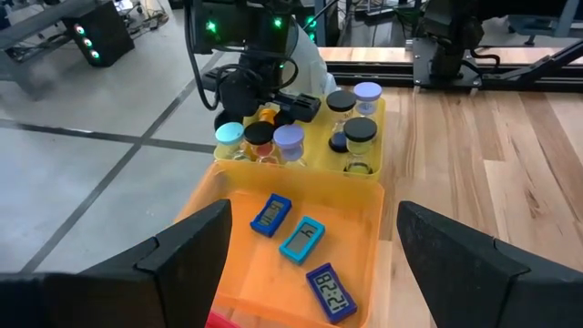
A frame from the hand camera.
Compute the depth of point <466, 202> in camera coordinates. Measure in cm. Return JSON.
Answer:
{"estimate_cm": 42.0}
I'd like to know the distance between point <515, 150> and point <497, 73>. Measure in cm. Return JSON.
Answer:
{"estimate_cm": 22.2}
Give me the direct distance from point <466, 202> to point <100, 200>. Measure in cm. Return JSON.
Answer:
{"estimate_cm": 188.6}
Please tell me the depth of point <100, 200> as seen from the camera. Measure in cm. Return JSON.
Answer:
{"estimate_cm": 170.6}
How far from point <206, 136> is point <160, 158> (cm)? Return JSON.
Answer:
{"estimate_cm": 32.2}
Work out whether point <515, 150> or point <160, 158> is the more distant one. Return JSON.
Answer:
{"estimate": "point <160, 158>"}
camera distance: point <242, 185> less than point <206, 136>? Return JSON.
Answer:
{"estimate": true}
Along the viewing direction, how far away is point <497, 73> (cm)? Return JSON.
Answer:
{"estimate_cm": 60.6}
